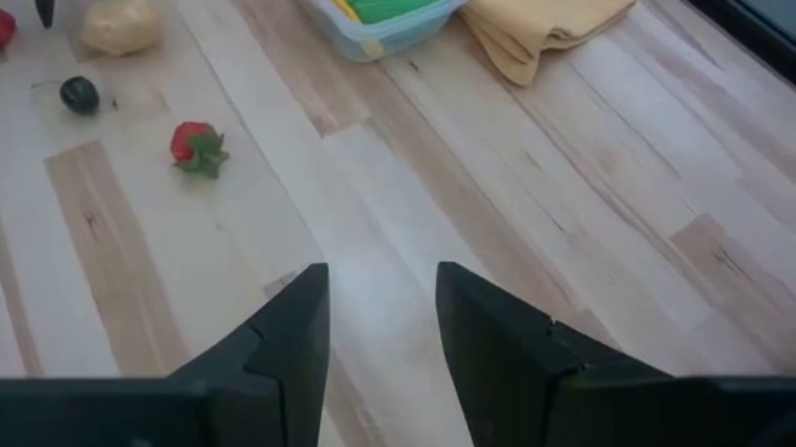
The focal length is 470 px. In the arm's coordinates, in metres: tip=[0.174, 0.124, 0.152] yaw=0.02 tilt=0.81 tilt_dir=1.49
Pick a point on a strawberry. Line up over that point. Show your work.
Strawberry: pixel (197, 142)
Spot straight below the gripper: (325, 365)
Offset right in the image ≈ -0.086 m
Offset up in the image ≈ 0.133 m
Image right, in the arm's axes = (cos(yaw), sin(yaw)) = (cos(0.02), sin(0.02)) = (1.000, 0.020)
Image up, in the arm's axes = (-sin(yaw), cos(yaw)) = (-0.020, 1.000)
Move = offset right × image right + offset up × image up = -0.086 × (1.000, 0.020) + 0.133 × (-0.020, 1.000) = (-0.089, 0.131) m
New position = tip + move = (0.174, 0.124) + (-0.089, 0.131) = (0.085, 0.255) m
Distance to move = √((-0.089)² + 0.131²) = 0.158 m
Lined up already (within 0.02 m)? 0.158 ≥ 0.02, so no
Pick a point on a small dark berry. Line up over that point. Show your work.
Small dark berry: pixel (79, 96)
Spot straight below the gripper: (325, 365)
Offset right in the image ≈ -0.175 m
Offset up in the image ≈ 0.174 m
Image right, in the arm's axes = (cos(yaw), sin(yaw)) = (cos(0.02), sin(0.02)) = (1.000, 0.020)
Image up, in the arm's axes = (-sin(yaw), cos(yaw)) = (-0.020, 1.000)
Move = offset right × image right + offset up × image up = -0.175 × (1.000, 0.020) + 0.174 × (-0.020, 1.000) = (-0.178, 0.170) m
New position = tip + move = (0.174, 0.124) + (-0.178, 0.170) = (-0.004, 0.294) m
Distance to move = √((-0.178)² + 0.170²) = 0.246 m
Lined up already (within 0.02 m)? 0.246 ≥ 0.02, so no
